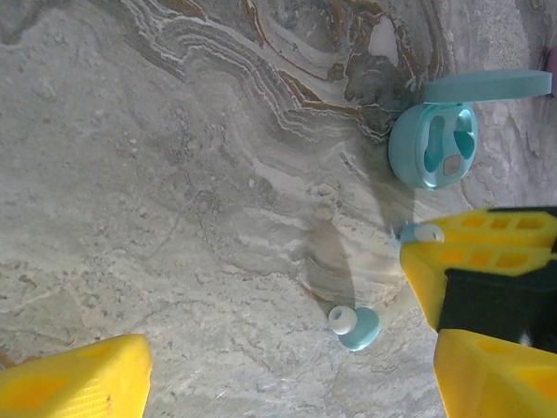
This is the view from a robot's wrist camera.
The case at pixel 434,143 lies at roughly 167 mm from the camera.
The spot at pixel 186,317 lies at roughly 119 mm from the camera.
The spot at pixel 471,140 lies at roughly 185 mm from the camera.
